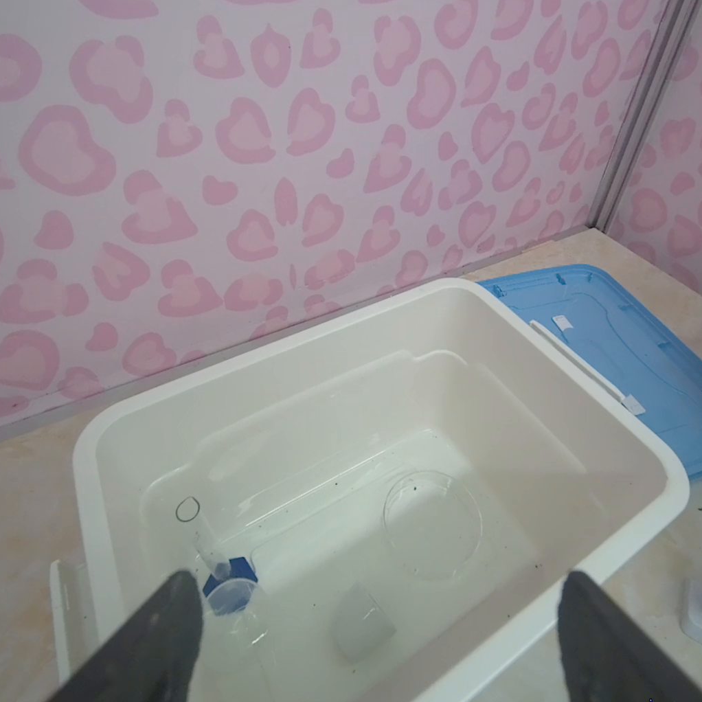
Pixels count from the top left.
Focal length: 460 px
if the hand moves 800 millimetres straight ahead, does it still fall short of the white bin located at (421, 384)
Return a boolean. false
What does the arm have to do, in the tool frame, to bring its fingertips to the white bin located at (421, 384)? right 0.052 metres / down 0.159 metres / forward 0.327 metres
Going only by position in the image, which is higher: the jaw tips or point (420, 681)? the jaw tips
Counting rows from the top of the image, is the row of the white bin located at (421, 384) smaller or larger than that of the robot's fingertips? smaller
